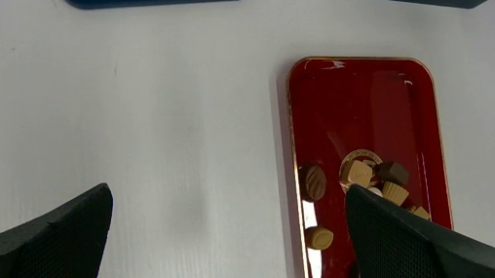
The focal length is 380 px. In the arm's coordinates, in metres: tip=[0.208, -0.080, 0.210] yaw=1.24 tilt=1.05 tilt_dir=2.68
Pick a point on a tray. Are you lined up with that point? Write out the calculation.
Tray: at (364, 108)
Going straight down, the gripper lands at: (179, 203)
Gap right in the image ≈ 0.187 m
Gap up in the image ≈ 0.098 m
Image right, in the arm's axes = (cos(yaw), sin(yaw)) = (cos(1.24), sin(1.24)) = (0.325, 0.946)
Image up, in the arm's axes = (-sin(yaw), cos(yaw)) = (-0.946, 0.325)
Move = gap right × image right + gap up × image up = 0.187 × (0.325, 0.946) + 0.098 × (-0.946, 0.325) = (-0.032, 0.209) m
New position = tip + move = (0.208, -0.080) + (-0.032, 0.209) = (0.176, 0.129) m
Length of the move = √((-0.032)² + 0.209²) = 0.211 m
Lined up (within 0.02 m)? 0.211 ≥ 0.02, so no
